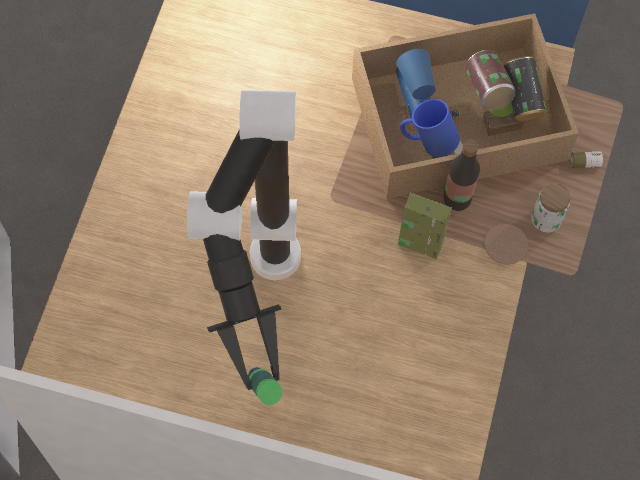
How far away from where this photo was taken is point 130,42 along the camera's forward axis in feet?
12.490

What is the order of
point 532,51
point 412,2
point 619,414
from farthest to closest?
point 619,414
point 412,2
point 532,51

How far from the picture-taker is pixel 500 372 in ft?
8.342

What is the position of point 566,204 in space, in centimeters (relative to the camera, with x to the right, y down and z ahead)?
(49.4, -7.1, 257.2)

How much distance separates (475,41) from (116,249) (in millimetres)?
888

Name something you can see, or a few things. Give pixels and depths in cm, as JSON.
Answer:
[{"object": "bottle", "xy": [462, 177], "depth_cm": 255.3}, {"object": "coaster", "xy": [506, 244], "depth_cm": 265.1}]

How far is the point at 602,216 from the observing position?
359.6 centimetres

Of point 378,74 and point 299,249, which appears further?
point 378,74

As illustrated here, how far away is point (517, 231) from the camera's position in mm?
2663

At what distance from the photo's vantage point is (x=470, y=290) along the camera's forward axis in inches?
102.88

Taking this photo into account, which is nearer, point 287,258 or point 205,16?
point 287,258

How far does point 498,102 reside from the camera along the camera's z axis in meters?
2.647

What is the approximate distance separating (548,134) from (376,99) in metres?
0.378

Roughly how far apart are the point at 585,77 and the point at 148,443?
6.268ft

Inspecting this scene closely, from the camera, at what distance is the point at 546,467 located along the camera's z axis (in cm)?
330.1

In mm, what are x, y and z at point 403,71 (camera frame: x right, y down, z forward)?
(174, -351, 2669)

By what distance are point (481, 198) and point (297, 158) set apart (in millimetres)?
399

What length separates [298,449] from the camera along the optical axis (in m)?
2.290
